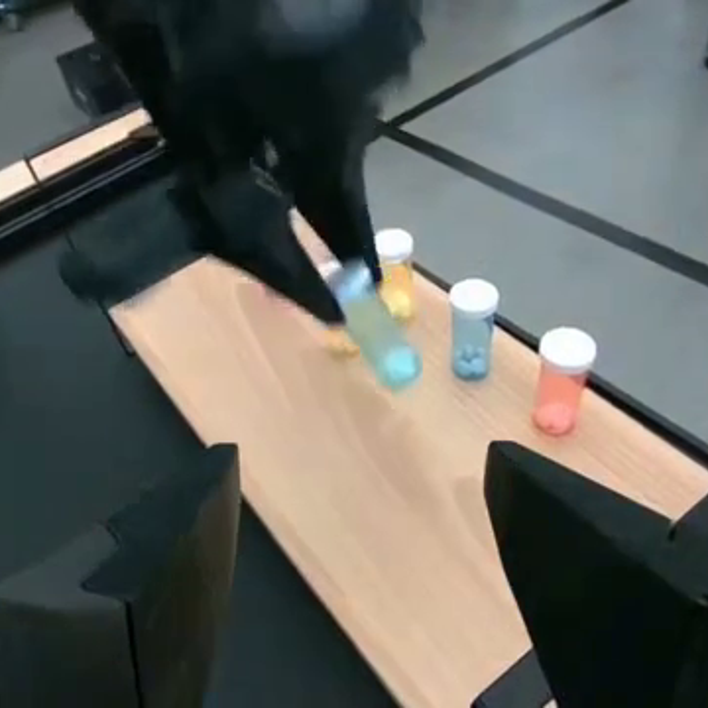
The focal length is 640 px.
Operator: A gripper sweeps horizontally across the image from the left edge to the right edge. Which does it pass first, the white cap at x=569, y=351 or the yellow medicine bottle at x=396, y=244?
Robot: the yellow medicine bottle
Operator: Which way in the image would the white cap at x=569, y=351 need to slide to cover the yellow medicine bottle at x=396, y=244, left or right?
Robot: left
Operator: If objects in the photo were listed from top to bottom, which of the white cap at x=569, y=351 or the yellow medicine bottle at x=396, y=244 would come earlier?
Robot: the yellow medicine bottle
